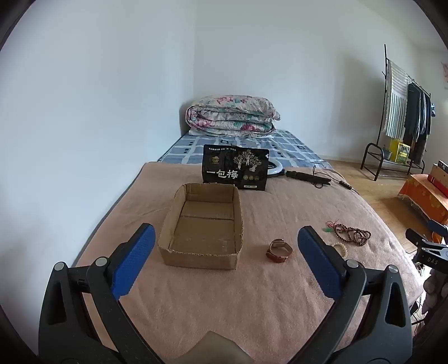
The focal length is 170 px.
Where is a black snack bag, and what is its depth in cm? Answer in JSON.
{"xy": [240, 167], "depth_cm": 61.4}
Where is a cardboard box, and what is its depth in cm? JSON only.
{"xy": [201, 234], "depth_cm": 41.8}
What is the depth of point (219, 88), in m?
1.619
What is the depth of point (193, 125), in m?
1.288
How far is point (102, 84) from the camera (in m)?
0.370
